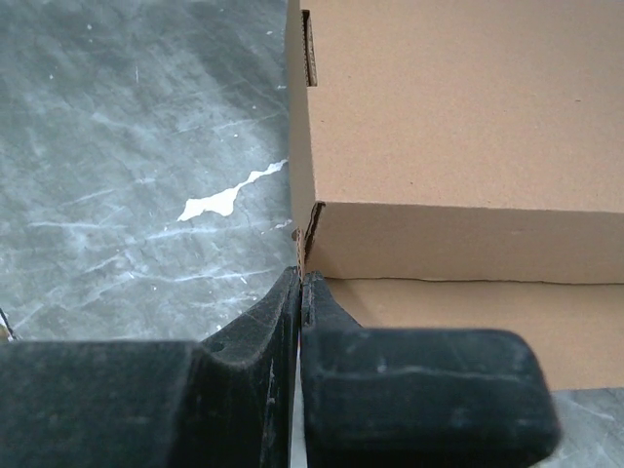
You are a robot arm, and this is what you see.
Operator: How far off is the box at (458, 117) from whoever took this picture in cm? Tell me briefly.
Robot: Roughly 16.2 centimetres.
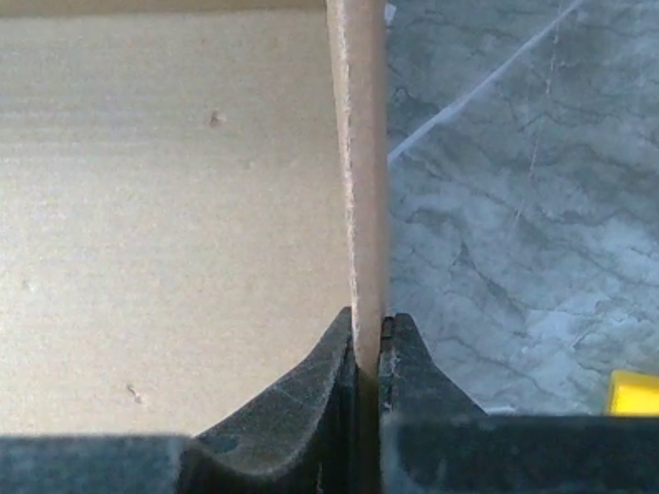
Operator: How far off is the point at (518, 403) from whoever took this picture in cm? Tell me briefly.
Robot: Roughly 19.2 centimetres.
